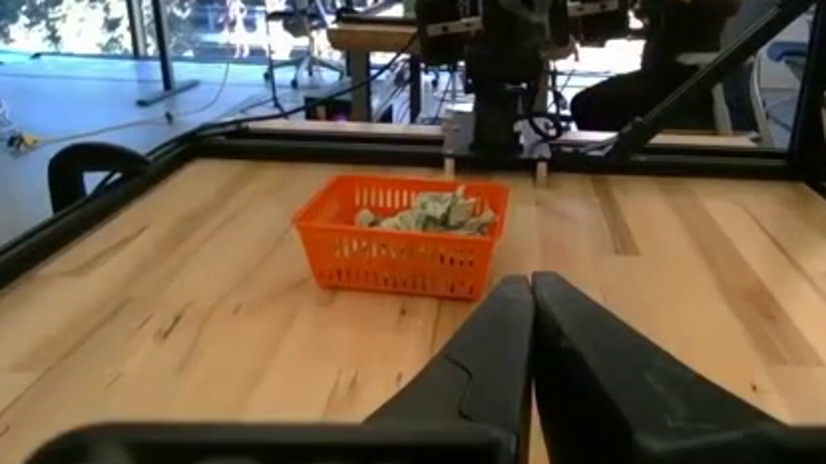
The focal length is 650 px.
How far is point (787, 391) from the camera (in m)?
0.386
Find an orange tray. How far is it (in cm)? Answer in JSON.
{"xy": [363, 259], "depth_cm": 46.8}
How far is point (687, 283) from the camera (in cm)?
50.7
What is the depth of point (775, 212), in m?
0.657
